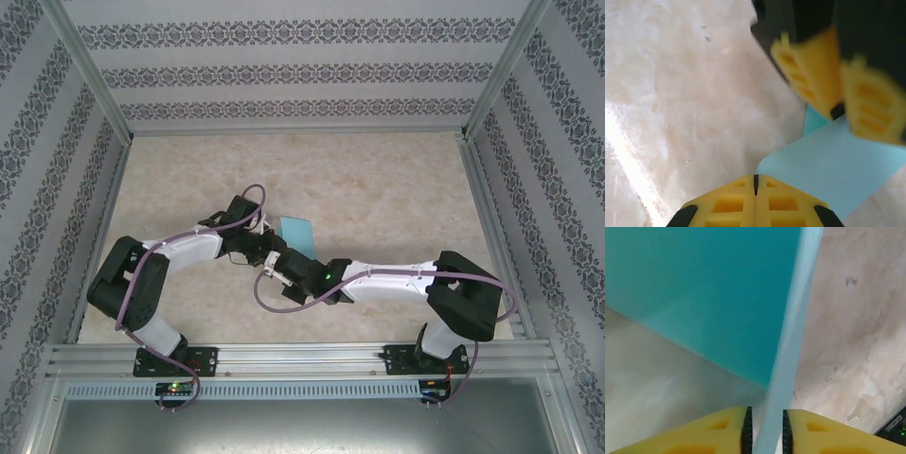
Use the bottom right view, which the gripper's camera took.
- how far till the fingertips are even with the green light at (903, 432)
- Approx. 252 millimetres.
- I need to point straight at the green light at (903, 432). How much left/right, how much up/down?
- Right: 174 millimetres / down: 274 millimetres.
